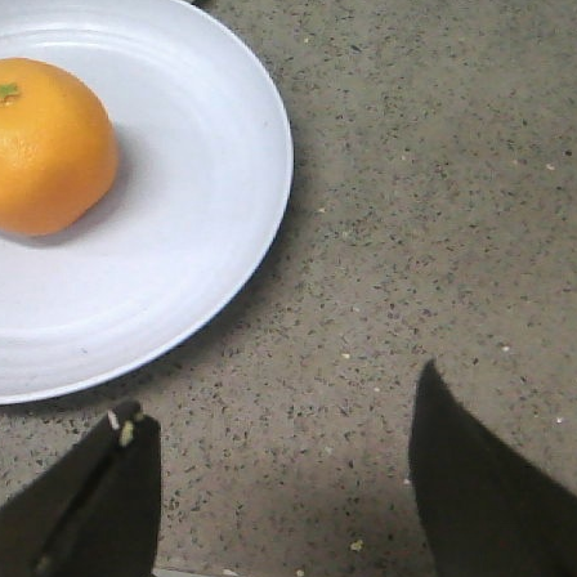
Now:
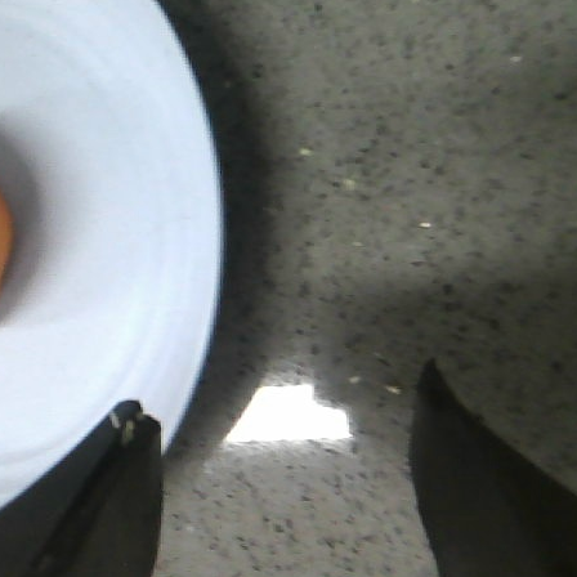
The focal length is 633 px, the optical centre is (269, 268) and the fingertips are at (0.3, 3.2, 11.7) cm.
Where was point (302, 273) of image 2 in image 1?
[301, 276]
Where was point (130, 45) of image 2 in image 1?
[236, 115]
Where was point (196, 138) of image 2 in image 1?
[265, 176]
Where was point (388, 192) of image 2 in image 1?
[368, 246]
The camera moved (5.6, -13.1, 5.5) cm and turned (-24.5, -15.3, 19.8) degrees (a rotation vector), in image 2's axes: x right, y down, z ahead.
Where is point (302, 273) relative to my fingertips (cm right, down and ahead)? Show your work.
Match in image 1: (301, 276)
Lens distortion: small
With the camera's turn undone = (301, 276) rotated by (24.5, 15.3, -19.8) degrees = (437, -61)
Parallax in y = -61 − 273 = -334 px
Pixels from centre = -61 − 268 = -329 px
Depth = (focal length × move down − pixels from centre × move ahead) ÷ parallax = (633 × (-13.1) − (-329) × 5.5) ÷ (-334) = (-8292.3 − (-1809.5)) ÷ (-334) = -6482.8 ÷ (-334) = 19.4 cm
Right of the camera = (x − centre x) × depth ÷ focal length = (302 − 269) × 19.4 ÷ 633 = 1.0 cm
Down from the camera = (y − centre y) × depth ÷ focal length = (273 − 268) × 19.4 ÷ 633 = 0.2 cm
Offset = (right, down, depth) − fingertips = (1.0, 0.2, 19.4) − (0.3, 3.2, 11.7) = (0.7, -3.0, 7.7) cm
Is that point where the fingertips would close? no
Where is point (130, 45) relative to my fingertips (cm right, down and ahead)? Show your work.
Match in image 1: (236, 115)
Lens distortion: small
With the camera's turn undone = (236, 115) rotated by (24.5, 15.3, -19.8) degrees = (300, -233)
Parallax in y = -233 − 45 = -278 px
Pixels from centre = -233 − 268 = -501 px
Depth = (focal length × move down − pixels from centre × move ahead) ÷ parallax = (633 × (-13.1) − (-501) × 5.5) ÷ (-278) = (-8292.3 − (-2755.5)) ÷ (-278) = -5536.8 ÷ (-278) = 19.9 cm
Right of the camera = (x − centre x) × depth ÷ focal length = (130 − 269) × 19.9 ÷ 633 = -4.4 cm
Down from the camera = (y − centre y) × depth ÷ focal length = (45 − 268) × 19.9 ÷ 633 = -7.0 cm
Offset = (right, down, depth) − fingertips = (-4.4, -7.0, 19.9) − (0.3, 3.2, 11.7) = (-4.7, -10.2, 8.2) cm
Is that point where the fingertips would close? no
